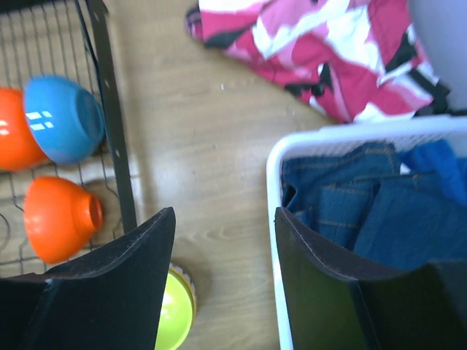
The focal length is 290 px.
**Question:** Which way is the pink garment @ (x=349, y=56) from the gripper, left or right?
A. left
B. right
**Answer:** B

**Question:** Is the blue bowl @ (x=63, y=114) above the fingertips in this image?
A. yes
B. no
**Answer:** A

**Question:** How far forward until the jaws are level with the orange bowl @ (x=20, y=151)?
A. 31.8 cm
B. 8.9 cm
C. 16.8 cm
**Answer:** C

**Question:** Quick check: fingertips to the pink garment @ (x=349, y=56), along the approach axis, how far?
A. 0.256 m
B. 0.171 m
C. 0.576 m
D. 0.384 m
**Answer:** A

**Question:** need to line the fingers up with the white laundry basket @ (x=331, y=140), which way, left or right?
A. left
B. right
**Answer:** B

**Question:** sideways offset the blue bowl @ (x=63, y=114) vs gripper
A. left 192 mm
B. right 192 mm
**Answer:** A

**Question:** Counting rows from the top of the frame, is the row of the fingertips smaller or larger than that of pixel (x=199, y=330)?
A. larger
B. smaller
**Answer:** B

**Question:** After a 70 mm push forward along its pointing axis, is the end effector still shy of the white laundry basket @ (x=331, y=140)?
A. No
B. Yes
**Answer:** B

